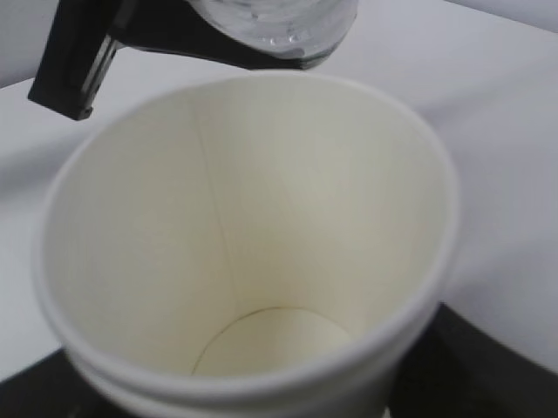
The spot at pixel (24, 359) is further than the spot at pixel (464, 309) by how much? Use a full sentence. Behind the spot at pixel (464, 309), at a greater camera distance, sits the spot at pixel (24, 359), by 30 millimeters.
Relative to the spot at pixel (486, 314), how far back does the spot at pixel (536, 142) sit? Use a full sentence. In this image, the spot at pixel (536, 142) is behind the spot at pixel (486, 314) by roughly 86 millimeters.
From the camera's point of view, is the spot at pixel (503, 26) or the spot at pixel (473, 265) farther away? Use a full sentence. Between the spot at pixel (473, 265) and the spot at pixel (503, 26), the more distant from the lens is the spot at pixel (503, 26).
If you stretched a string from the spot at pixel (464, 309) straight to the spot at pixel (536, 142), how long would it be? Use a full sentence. Measured in 3D, the distance from the spot at pixel (464, 309) to the spot at pixel (536, 142) is 144 millimeters.
